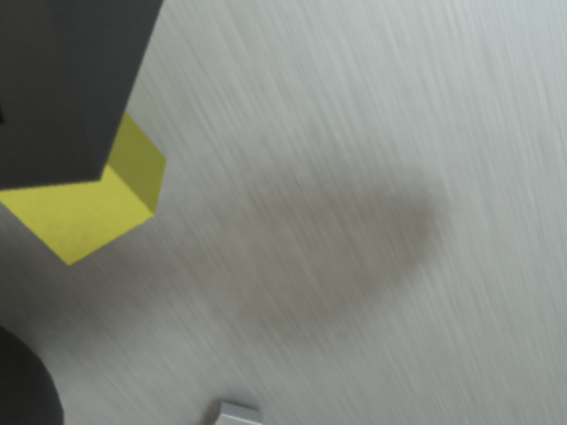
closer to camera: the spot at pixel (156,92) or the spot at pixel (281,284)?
spot at pixel (156,92)
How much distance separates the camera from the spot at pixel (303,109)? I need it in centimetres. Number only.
14.2
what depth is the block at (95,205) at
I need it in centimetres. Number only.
12.8
